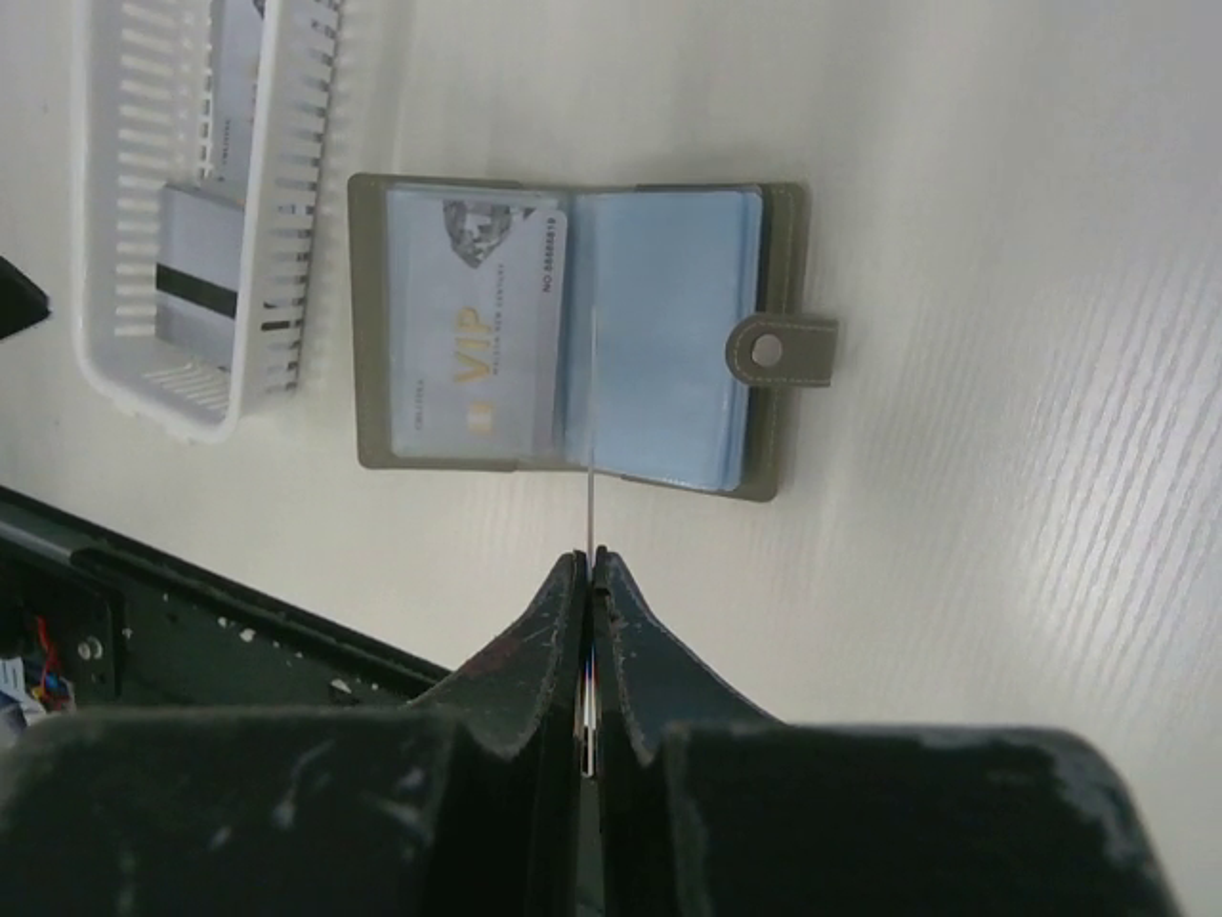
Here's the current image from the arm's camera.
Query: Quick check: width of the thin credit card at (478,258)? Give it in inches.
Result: 2.3
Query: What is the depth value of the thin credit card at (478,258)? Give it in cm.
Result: 25.8
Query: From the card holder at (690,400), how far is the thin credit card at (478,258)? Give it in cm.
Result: 8.8
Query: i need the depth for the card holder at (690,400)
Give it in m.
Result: 0.250
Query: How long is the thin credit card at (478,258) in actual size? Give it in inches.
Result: 3.6
